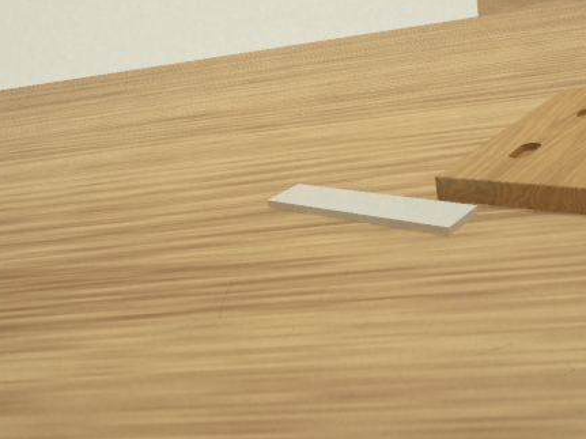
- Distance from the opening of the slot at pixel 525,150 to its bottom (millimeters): 4
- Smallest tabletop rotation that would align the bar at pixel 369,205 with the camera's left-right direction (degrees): 43
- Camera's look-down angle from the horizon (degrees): 21
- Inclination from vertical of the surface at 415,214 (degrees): 90
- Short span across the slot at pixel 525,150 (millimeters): 10
